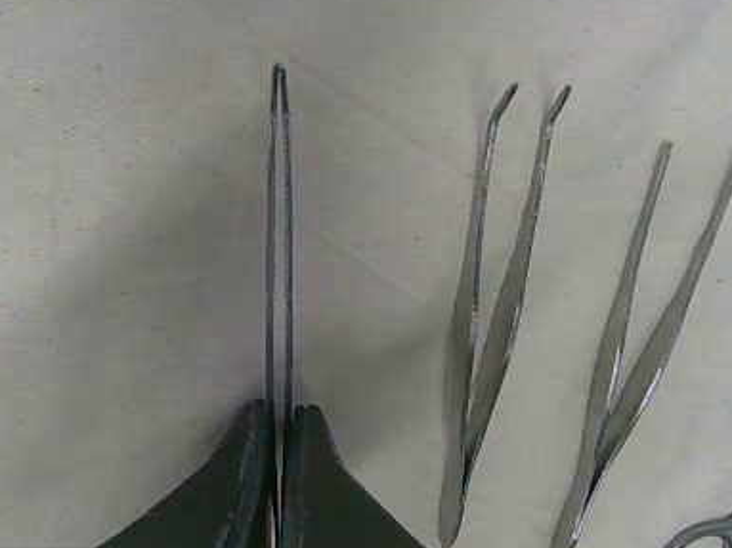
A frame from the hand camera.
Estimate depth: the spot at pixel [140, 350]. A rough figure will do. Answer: 5 inches
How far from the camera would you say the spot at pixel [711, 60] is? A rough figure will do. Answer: 6 inches
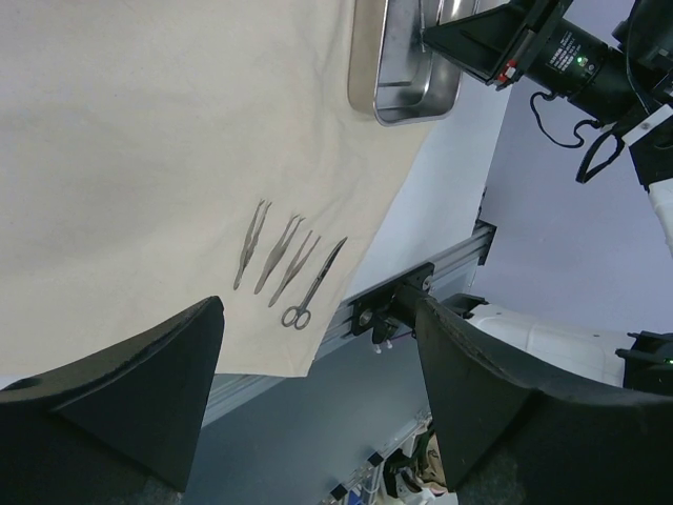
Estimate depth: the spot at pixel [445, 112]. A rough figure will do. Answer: 20 inches
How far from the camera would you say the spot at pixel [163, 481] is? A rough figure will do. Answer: 4 inches
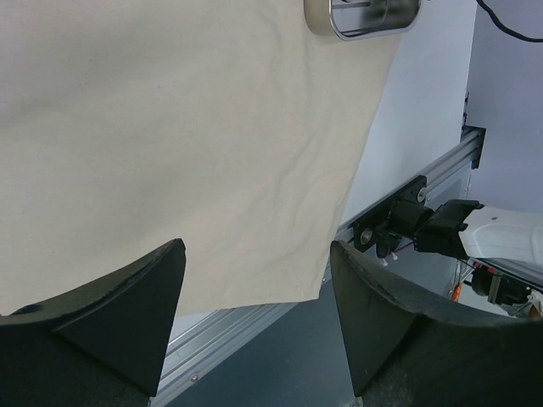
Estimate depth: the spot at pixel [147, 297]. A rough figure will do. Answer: 4 inches
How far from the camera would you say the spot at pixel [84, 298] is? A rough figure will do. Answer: 3 inches
